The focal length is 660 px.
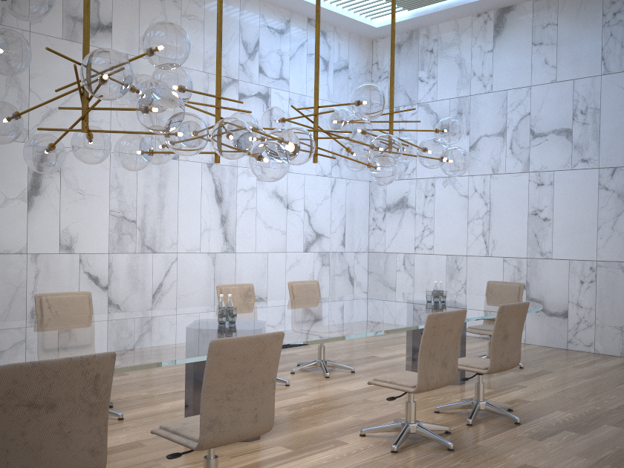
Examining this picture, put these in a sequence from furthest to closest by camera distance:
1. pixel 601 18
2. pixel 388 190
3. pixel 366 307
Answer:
pixel 388 190, pixel 601 18, pixel 366 307

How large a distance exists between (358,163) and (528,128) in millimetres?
4540

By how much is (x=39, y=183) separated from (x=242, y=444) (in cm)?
437

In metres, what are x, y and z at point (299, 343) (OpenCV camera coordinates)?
(-0.08, 0.69, 4.15)

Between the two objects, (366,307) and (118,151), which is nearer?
(118,151)

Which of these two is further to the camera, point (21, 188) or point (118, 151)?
point (21, 188)

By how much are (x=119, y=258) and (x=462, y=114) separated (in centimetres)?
568

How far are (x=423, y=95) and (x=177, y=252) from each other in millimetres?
4899

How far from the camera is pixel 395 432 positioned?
5076 mm

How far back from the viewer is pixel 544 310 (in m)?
9.39

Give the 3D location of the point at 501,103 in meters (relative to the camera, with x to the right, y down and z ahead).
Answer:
(2.85, -1.96, 9.92)

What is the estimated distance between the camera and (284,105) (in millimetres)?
10229

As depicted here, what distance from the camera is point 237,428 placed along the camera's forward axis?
3.40 metres

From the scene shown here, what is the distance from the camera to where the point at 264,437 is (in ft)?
16.1

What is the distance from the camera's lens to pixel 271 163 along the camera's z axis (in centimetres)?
439

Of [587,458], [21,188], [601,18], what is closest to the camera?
[587,458]

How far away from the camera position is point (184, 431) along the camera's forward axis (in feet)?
11.4

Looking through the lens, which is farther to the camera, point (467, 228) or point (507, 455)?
point (467, 228)

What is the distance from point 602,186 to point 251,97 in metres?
5.07

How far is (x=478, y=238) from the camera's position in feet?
33.3

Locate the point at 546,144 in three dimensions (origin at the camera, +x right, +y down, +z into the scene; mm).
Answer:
(3345, -1276, 9421)

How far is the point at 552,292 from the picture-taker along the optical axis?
932cm

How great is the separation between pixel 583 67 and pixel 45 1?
7.53 m
